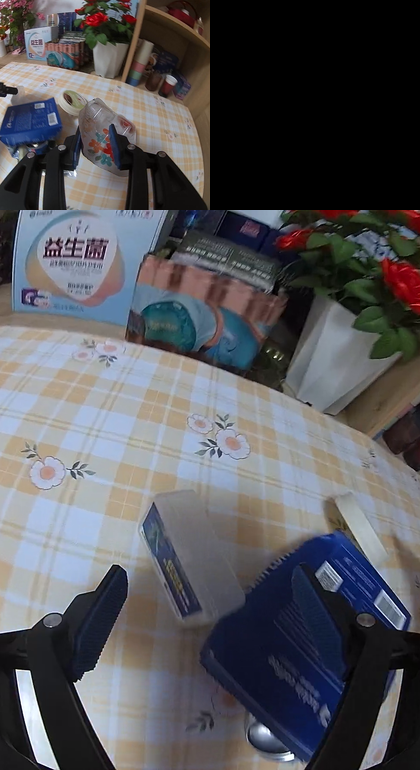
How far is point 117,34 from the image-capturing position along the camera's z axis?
0.339 metres

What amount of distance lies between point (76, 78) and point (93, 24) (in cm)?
23.3

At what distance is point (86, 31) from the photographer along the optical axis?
0.329 meters

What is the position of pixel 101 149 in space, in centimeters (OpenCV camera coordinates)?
(-0.4, 5.7, 12.4)

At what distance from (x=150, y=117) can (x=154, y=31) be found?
1.882 ft

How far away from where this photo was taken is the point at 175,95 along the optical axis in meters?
0.529

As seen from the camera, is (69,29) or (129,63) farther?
(69,29)

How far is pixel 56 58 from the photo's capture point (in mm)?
455

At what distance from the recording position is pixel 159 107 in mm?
389

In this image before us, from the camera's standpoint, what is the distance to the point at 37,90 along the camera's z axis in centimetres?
32.8

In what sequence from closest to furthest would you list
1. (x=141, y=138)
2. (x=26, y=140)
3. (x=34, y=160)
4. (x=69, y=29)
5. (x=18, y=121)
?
(x=34, y=160) → (x=26, y=140) → (x=18, y=121) → (x=141, y=138) → (x=69, y=29)

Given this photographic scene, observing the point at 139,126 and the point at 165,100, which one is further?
the point at 165,100

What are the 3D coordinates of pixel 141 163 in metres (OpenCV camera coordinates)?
(0.026, 0.041, 0.062)

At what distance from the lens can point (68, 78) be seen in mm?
404

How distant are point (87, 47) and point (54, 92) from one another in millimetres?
341

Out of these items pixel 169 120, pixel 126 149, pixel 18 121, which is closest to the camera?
pixel 126 149

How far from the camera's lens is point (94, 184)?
0.563ft

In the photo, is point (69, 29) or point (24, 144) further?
point (69, 29)

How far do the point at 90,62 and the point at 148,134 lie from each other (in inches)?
20.85

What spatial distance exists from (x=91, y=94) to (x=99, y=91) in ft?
0.105

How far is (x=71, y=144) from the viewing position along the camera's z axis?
83mm

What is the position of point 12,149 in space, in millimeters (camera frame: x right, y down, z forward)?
(-204, 105, 149)

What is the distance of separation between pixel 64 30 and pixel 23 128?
0.637 meters
